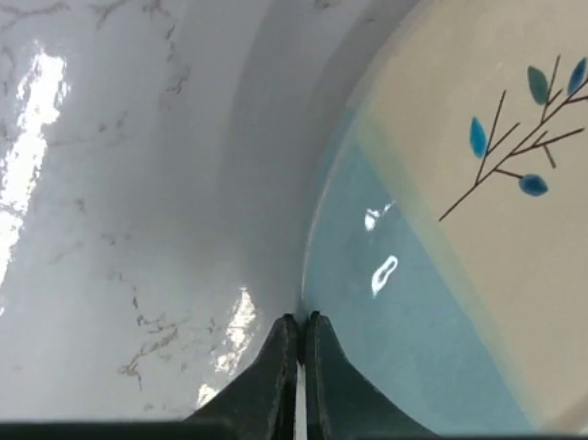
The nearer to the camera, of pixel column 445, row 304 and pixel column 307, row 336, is pixel column 307, row 336.
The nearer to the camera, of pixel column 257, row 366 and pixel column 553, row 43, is pixel column 257, row 366.
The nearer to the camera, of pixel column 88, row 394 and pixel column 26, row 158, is pixel column 26, row 158.
